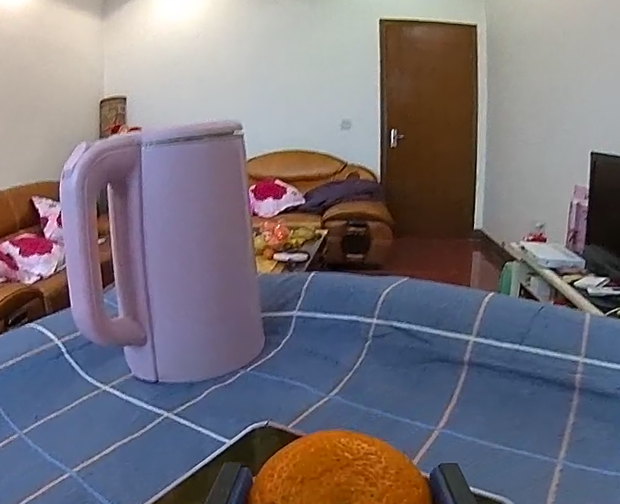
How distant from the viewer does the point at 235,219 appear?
398 millimetres

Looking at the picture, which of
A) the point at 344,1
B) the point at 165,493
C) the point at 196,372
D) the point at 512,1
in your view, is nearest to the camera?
the point at 165,493

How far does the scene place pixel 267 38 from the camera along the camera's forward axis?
4.064 metres

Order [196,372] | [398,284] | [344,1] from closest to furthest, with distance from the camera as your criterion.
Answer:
[196,372] → [398,284] → [344,1]

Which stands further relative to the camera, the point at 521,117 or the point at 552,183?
the point at 521,117

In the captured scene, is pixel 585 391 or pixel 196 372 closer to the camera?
pixel 585 391

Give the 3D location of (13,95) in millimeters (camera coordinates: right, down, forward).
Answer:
(-2229, -1306, 3054)

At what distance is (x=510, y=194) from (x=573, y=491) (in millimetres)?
3501

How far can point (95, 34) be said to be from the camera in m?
4.034

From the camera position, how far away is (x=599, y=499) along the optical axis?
0.716 ft

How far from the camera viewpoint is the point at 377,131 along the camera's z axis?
416.9cm

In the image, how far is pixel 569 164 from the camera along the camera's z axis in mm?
2393

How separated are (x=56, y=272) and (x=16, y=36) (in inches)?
85.99

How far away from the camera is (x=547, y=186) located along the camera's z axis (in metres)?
2.721

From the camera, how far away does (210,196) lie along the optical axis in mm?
376

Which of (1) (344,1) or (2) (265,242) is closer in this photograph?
(2) (265,242)

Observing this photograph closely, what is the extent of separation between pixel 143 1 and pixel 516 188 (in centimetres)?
375.9

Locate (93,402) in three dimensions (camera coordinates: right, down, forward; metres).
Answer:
(-0.181, 0.116, 0.355)

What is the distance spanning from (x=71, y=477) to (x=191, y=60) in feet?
14.601

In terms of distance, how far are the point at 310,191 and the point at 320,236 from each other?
114.5 cm

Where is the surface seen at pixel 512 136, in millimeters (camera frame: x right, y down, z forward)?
(1481, -920, 3329)

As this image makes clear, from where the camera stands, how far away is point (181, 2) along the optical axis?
13.288ft

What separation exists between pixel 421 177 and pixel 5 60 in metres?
3.598
